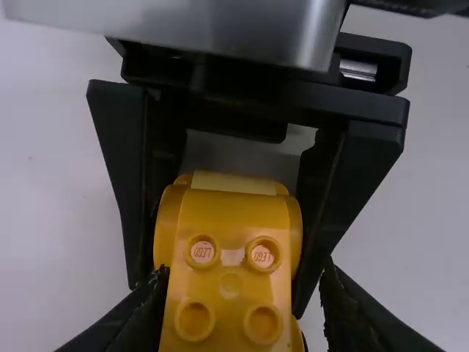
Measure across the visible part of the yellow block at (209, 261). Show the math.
True span ≈ 4.8 cm
Edge pixels: (154, 261), (299, 261)
Span in pixels = 299 − 154 = 145 px
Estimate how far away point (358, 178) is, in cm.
8.9
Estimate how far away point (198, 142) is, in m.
0.156
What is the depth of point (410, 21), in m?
0.223
